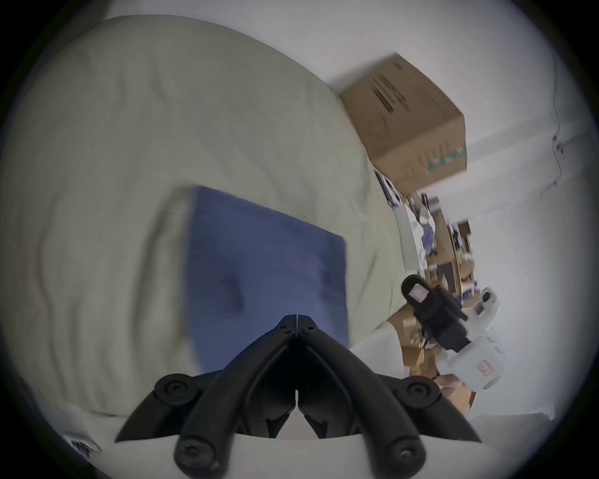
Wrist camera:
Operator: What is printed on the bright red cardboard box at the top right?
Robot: The cardboard box there is brown, not bright red, and its printing is too blurry to read.
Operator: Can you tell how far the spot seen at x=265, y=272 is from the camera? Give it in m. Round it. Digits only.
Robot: 0.21
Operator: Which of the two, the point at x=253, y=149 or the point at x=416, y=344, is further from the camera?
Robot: point at x=416, y=344
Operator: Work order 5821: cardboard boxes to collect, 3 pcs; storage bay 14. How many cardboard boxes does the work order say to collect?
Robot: The work order says to collect 3 pcs.
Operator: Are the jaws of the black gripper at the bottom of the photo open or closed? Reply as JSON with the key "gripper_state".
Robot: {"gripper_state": "closed"}
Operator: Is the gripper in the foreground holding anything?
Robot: No, the gripper does not appear to be holding anything.
